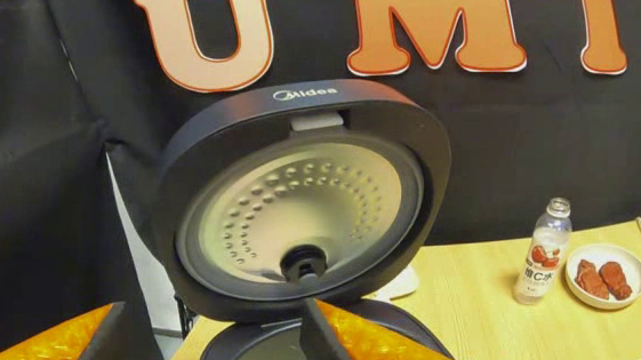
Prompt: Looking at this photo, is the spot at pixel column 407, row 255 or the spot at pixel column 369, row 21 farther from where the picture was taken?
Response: Ranking the spot at pixel column 407, row 255 and the spot at pixel column 369, row 21 by depth, the farther comes out as the spot at pixel column 369, row 21.

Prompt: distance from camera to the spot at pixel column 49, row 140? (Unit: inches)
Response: The distance between the lens and the spot at pixel column 49, row 140 is 26.5 in.

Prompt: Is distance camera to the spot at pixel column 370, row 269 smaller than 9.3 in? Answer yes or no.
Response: no

